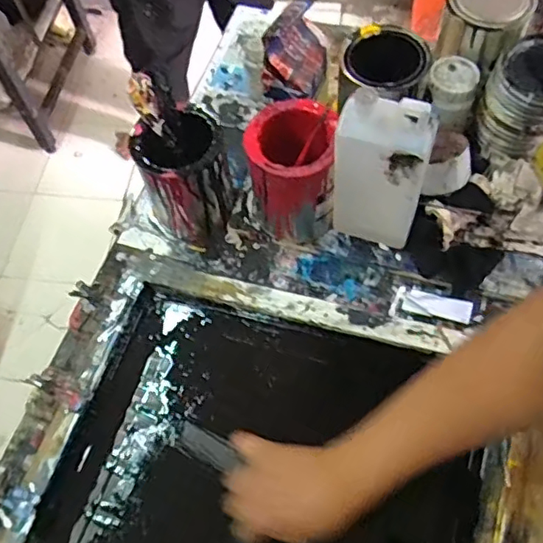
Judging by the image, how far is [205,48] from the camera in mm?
1638

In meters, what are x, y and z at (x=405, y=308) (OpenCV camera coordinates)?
(0.167, 0.046, 0.716)

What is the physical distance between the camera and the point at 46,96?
2121 mm

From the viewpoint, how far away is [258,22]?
0.964 meters

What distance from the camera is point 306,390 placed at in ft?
2.146

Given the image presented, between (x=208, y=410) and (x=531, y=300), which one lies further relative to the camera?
(x=208, y=410)

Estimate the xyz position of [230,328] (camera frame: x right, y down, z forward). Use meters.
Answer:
(-0.049, 0.070, 0.694)

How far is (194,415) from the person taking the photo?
0.657 metres

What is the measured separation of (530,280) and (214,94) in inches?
21.09

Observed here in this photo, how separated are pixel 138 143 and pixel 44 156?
1.511m

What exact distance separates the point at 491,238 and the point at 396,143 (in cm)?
23.8

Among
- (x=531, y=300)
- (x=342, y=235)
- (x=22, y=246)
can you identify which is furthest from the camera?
(x=22, y=246)

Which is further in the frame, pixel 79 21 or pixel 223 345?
pixel 79 21

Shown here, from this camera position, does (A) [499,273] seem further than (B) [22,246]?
No

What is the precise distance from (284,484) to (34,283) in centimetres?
147.0

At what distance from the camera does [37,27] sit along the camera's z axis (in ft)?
6.446

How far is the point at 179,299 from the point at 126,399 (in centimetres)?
13.5

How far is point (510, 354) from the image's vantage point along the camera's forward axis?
0.422 meters

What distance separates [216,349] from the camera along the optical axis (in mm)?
688

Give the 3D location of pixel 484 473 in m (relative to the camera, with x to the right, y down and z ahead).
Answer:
(0.208, 0.198, 0.560)

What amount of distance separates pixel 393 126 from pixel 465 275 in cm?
24.0

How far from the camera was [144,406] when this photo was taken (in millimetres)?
667

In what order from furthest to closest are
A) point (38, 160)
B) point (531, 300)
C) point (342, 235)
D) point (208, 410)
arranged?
point (38, 160) → point (342, 235) → point (208, 410) → point (531, 300)
